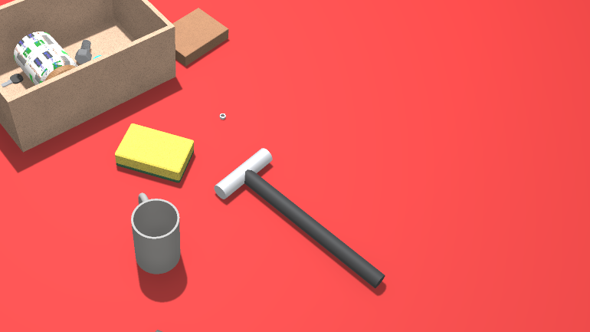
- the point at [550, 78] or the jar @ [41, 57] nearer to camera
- the jar @ [41, 57]
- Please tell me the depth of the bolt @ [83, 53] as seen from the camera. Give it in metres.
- 1.25 metres
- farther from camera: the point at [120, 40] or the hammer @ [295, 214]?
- the point at [120, 40]
